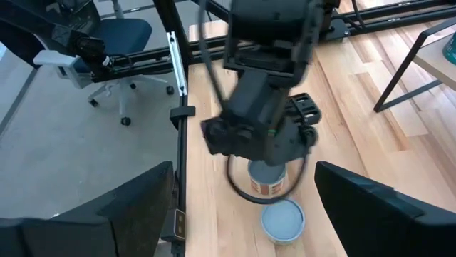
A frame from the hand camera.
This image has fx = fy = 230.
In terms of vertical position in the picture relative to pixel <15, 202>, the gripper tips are further up.
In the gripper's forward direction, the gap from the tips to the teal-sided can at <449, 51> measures 25 centimetres.
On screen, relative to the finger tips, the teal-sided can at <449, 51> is higher.
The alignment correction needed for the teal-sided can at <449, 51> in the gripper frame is 31 centimetres right and 5 centimetres up.
